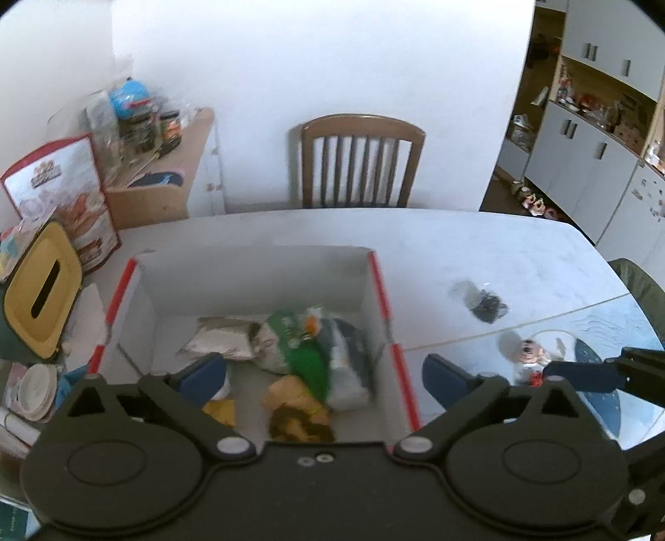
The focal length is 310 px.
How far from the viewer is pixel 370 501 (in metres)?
0.046

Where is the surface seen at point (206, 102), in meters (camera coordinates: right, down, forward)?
(-0.411, -0.615, 0.855)

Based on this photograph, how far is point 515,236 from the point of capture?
56.1 centimetres

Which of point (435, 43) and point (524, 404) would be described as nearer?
point (524, 404)

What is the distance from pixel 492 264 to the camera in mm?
490

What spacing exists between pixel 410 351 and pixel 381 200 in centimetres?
90.3

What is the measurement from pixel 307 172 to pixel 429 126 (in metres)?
0.535

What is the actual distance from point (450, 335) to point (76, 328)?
52.0 centimetres

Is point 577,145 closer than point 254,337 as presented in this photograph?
No

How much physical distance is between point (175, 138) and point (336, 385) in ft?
2.424

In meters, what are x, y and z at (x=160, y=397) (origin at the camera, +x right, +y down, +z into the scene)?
(-0.048, 0.032, 0.076)

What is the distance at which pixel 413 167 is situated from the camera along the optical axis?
1030 mm

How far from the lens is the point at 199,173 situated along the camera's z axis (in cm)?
64.1

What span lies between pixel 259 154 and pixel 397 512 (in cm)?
115.4

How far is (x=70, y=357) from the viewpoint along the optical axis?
299 mm

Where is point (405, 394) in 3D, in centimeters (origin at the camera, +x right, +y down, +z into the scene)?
(5.9, 8.3, 22.3)

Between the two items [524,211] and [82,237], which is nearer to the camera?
[82,237]

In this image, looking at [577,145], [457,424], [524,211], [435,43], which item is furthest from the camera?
[524,211]

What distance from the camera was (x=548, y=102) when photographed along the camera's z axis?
1.664 m

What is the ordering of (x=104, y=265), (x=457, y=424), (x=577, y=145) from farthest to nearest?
(x=577, y=145) → (x=104, y=265) → (x=457, y=424)

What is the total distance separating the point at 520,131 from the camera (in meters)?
2.109

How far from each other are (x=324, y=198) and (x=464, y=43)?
83.9 centimetres

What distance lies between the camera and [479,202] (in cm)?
139.6
